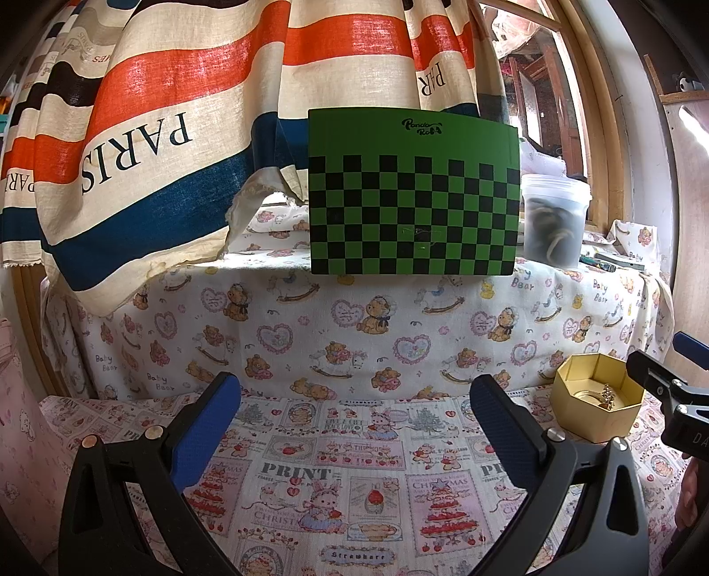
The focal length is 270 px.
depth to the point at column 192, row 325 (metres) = 0.250
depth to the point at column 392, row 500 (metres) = 0.152
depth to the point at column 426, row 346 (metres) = 0.255
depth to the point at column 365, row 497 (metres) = 0.154
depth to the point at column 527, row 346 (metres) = 0.252
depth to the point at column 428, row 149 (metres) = 0.176
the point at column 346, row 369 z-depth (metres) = 0.261
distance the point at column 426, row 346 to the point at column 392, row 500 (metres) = 0.147
